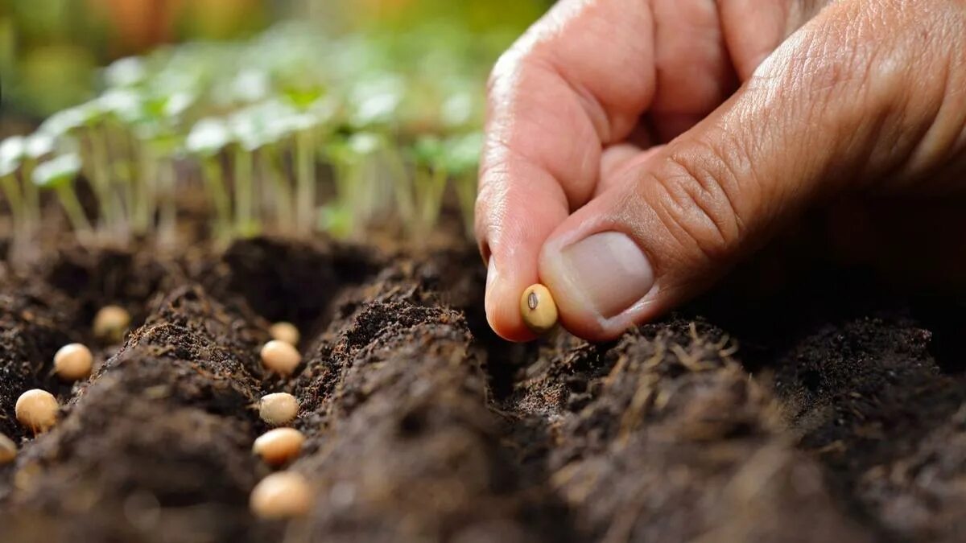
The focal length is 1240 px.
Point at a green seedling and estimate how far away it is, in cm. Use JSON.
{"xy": [213, 168], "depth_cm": 38.3}
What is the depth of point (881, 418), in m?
0.217
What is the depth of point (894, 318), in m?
0.251
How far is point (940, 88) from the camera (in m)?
0.246
